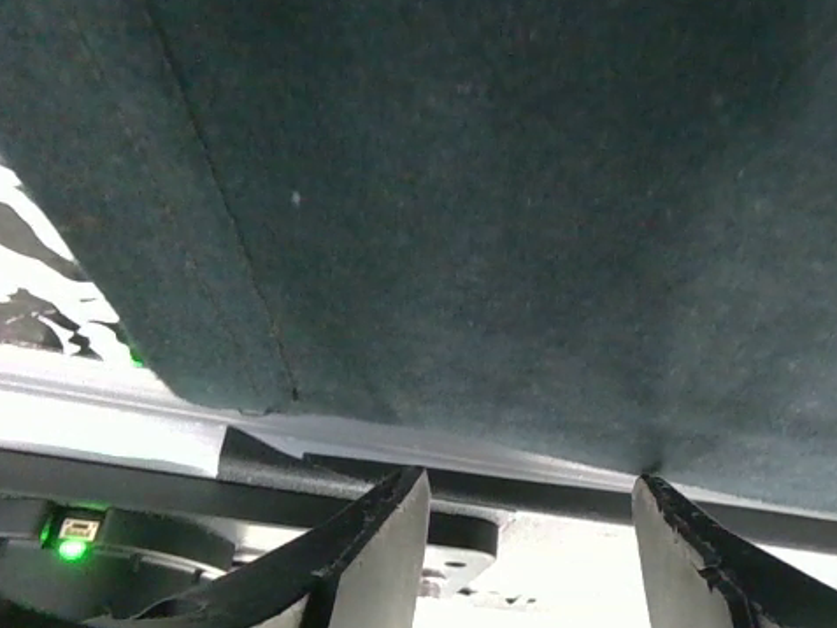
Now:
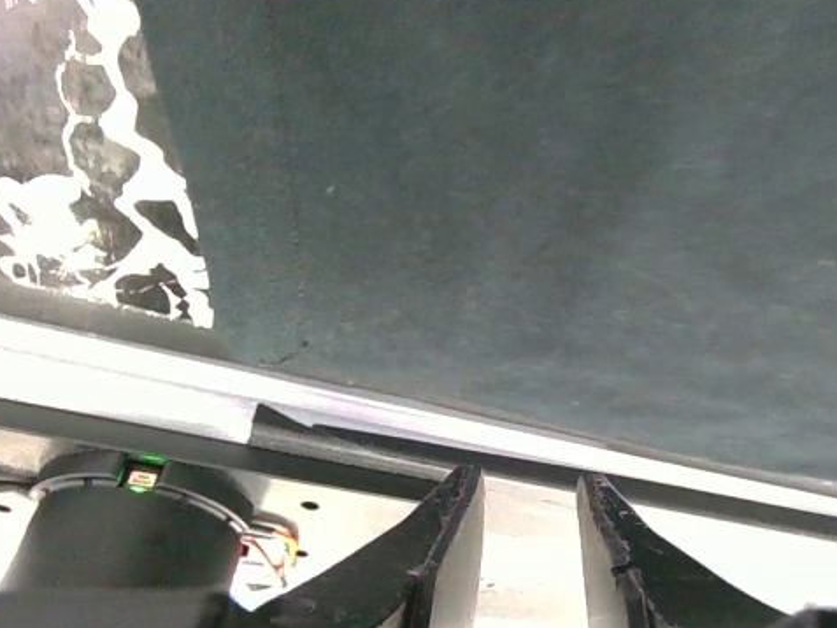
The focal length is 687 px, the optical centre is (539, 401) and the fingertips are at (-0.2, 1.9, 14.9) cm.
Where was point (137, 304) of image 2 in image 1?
[12, 337]
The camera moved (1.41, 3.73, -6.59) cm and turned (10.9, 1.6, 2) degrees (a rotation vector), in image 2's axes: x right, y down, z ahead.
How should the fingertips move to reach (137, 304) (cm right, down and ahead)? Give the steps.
Same point in image 1: (12, 337)
Lens distortion: small
With the camera's turn undone = (12, 337) rotated by (-10.9, -1.6, -2) degrees = (-20, 487)
Parallax in y = 487 - 304 = 183 px
Pixels from centre = 487 - 401 = 86 px
Depth = (focal length * move down - pixels from centre * move ahead) / parallax = (687 * 3.73 - 86 * (-6.59)) / 183 = (2562.51 - (-566.74)) / 183 = 3129.25 / 183 = 17.1 cm
Right of the camera = (x - centre x) * depth / focal length = (137 - 539) * 17.1 / 687 = -10.0 cm
Down from the camera = (y - centre y) * depth / focal length = (304 - 401) * 17.1 / 687 = -2.4 cm
From the fingertips = (right, down, depth) - fingertips = (-10.0, -2.4, 17.1) - (-0.2, 1.9, 14.9) = (-9.8, -4.3, 2.2) cm
Between the fingers? no
